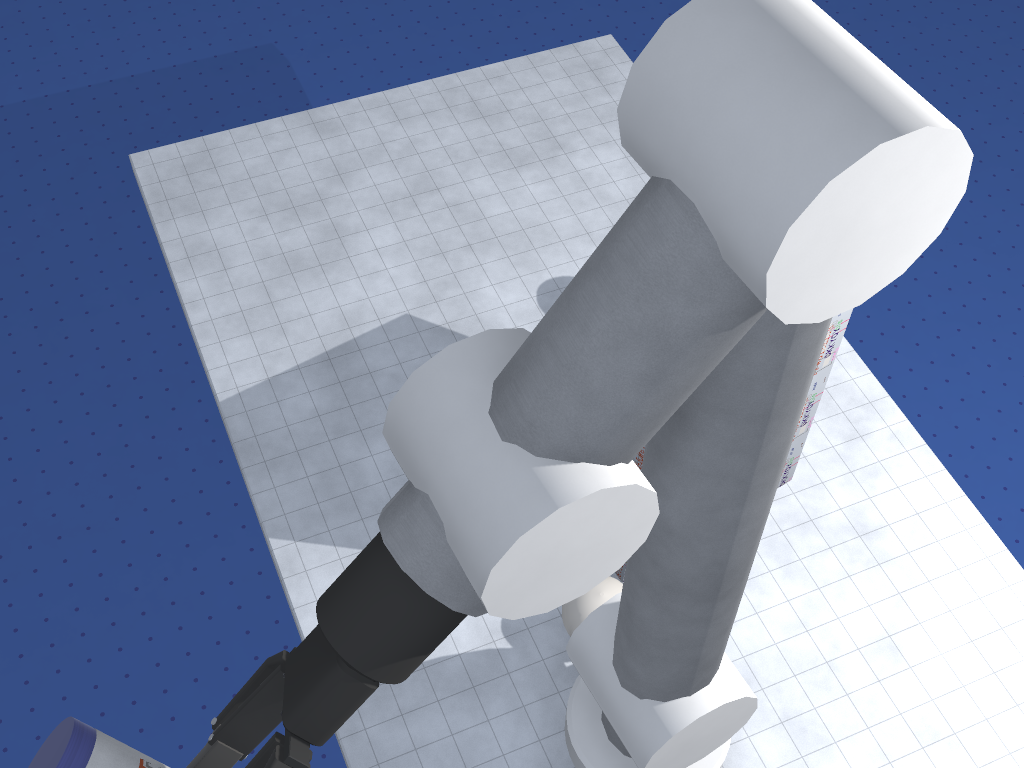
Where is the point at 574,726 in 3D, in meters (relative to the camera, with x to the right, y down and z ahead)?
(0.052, 0.287, 1.051)

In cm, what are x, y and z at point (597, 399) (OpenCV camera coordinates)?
(4.1, 0.7, 59.6)

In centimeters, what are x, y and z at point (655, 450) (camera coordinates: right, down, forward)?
(8.3, 3.8, 72.3)

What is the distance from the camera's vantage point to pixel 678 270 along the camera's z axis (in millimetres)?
556

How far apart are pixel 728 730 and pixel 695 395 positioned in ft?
1.436

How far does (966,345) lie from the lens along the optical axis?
2326mm

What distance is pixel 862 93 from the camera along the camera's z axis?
0.502 meters

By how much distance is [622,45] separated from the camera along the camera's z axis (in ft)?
9.378

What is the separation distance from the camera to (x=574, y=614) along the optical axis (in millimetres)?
1095

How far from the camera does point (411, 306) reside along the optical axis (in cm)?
138.3

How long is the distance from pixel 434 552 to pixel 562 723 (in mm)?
492

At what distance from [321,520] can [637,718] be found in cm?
40.3

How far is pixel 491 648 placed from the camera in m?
1.131

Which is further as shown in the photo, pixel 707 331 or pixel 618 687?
pixel 618 687

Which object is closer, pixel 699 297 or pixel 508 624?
pixel 699 297

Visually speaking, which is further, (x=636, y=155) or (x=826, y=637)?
(x=826, y=637)

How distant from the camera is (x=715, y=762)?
1034mm

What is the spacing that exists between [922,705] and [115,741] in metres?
0.706

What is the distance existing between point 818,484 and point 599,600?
0.294 metres

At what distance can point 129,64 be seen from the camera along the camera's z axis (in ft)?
9.096

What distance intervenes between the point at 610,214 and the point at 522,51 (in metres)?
1.467

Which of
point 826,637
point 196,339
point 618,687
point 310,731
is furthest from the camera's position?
point 196,339

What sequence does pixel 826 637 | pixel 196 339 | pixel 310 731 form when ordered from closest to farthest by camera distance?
1. pixel 310 731
2. pixel 826 637
3. pixel 196 339
